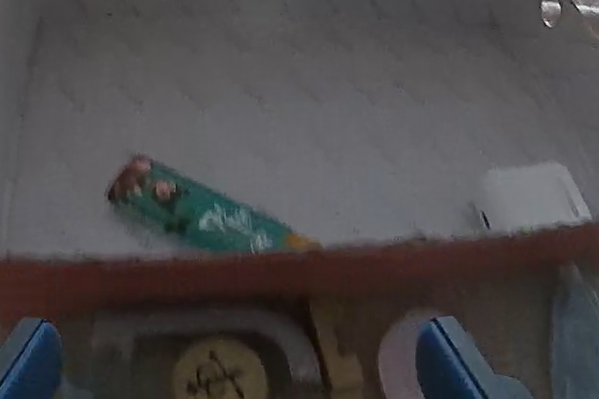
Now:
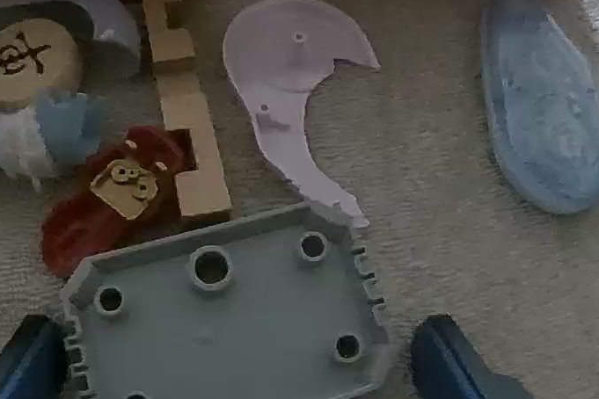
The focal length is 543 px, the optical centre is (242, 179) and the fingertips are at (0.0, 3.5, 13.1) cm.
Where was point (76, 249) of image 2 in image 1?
out of view
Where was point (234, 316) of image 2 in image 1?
out of view
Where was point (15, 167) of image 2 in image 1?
out of view
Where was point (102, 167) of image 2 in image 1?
out of view
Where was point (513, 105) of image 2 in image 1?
[571, 394]
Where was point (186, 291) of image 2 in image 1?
out of view
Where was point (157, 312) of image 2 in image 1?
out of view
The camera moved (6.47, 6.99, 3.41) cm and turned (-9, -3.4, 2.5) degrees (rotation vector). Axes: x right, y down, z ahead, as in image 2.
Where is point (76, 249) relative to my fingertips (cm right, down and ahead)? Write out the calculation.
Match in image 1: out of view, so can't triangulate
Depth ~ 11.9 cm
Right of the camera ~ -3.8 cm
Down from the camera ~ 1.6 cm
From the fingertips = (right, down, depth) - fingertips = (-3.8, 1.6, 11.9) - (0.0, 3.5, 13.1) = (-3.8, -1.9, -1.2) cm
Between the fingers? no
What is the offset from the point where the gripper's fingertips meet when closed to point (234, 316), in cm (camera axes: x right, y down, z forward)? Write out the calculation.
Match in image 1: out of view, so can't triangulate
Depth ~ 11.4 cm
Right of the camera = (x - centre x) * depth / focal length = (234 - 242) * 11.4 / 543 = -0.2 cm
Down from the camera = (y - centre y) * depth / focal length = (316 - 179) * 11.4 / 543 = 2.9 cm
From the fingertips = (right, down, depth) - fingertips = (-0.2, 2.9, 11.4) - (0.0, 3.5, 13.1) = (-0.2, -0.6, -1.7) cm
Between the fingers? yes
